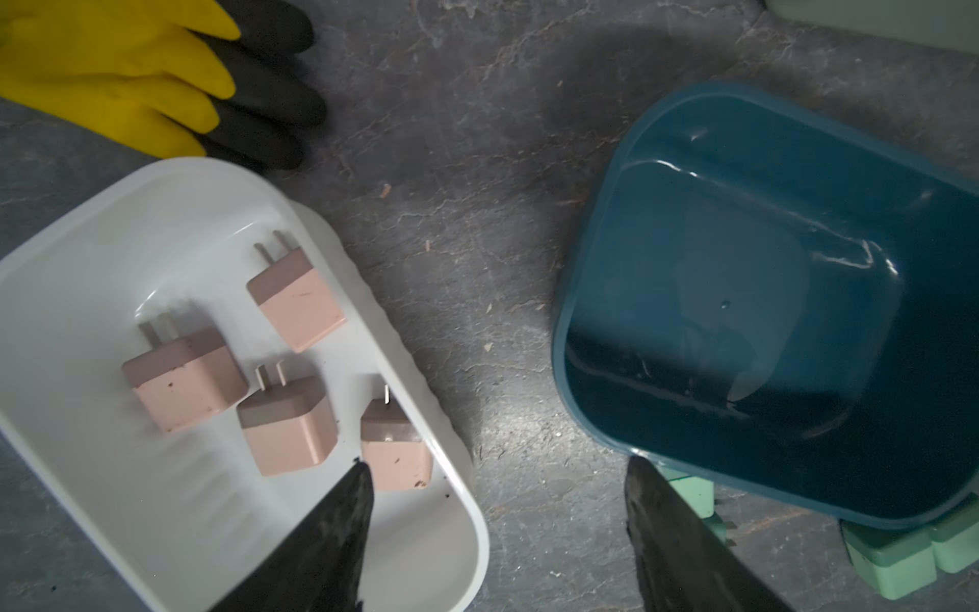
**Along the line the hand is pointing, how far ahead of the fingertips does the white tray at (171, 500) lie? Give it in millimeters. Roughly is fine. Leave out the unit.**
60

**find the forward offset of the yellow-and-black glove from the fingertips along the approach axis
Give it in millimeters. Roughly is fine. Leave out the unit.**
145

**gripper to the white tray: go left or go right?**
left

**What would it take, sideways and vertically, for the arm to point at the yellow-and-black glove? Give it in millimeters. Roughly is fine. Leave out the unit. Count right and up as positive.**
-174, 106

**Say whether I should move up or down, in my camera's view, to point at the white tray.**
down

